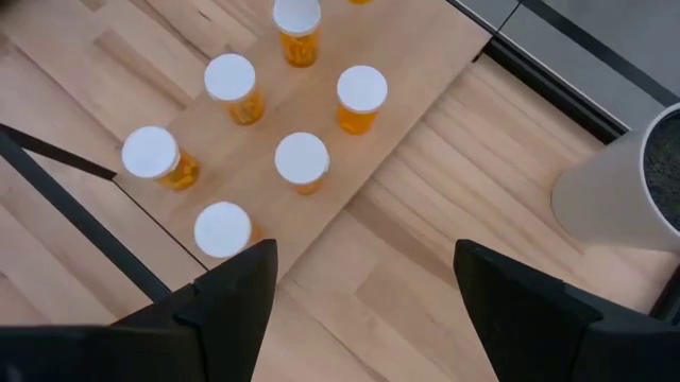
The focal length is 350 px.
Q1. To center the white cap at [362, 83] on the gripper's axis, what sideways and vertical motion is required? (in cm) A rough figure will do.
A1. right 1 centimeter; up 4 centimeters

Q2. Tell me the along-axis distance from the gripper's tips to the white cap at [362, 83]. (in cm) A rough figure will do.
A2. 23 centimeters

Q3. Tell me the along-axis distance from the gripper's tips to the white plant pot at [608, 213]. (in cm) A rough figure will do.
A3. 20 centimeters

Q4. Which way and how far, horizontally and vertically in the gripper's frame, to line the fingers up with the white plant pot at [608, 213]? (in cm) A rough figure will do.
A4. right 24 centimeters; down 8 centimeters

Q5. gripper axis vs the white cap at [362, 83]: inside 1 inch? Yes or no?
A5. no

